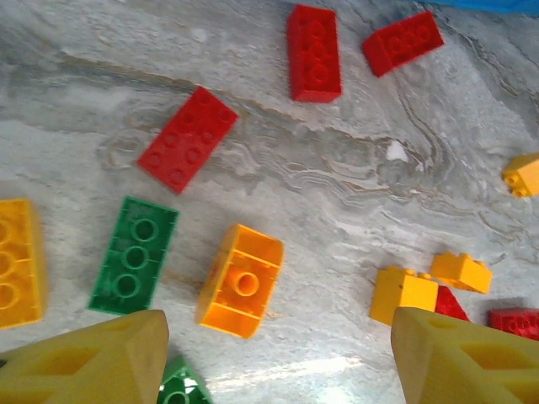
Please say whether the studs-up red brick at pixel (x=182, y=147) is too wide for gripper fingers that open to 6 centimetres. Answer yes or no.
No.
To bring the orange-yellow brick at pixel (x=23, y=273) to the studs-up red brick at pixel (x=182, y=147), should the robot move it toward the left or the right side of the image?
right
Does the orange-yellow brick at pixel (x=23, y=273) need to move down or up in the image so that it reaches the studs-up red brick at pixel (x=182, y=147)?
up
